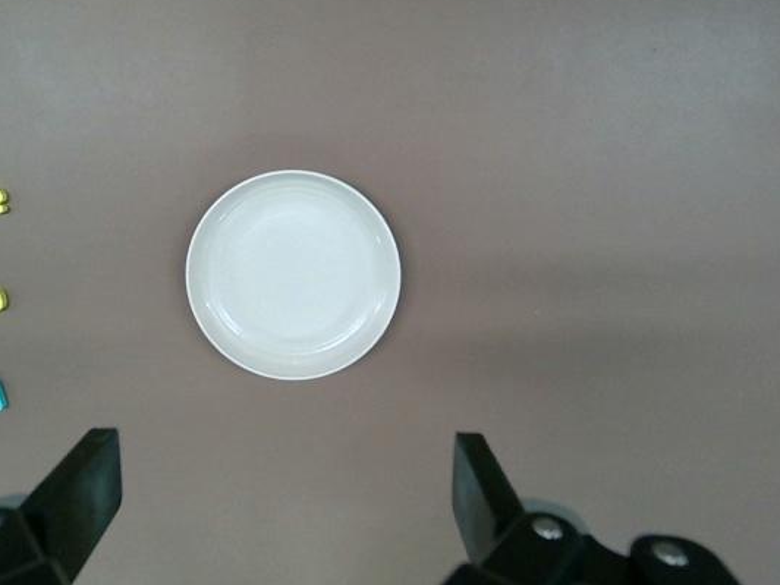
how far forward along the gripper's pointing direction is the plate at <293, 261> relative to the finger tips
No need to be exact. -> ~38 cm
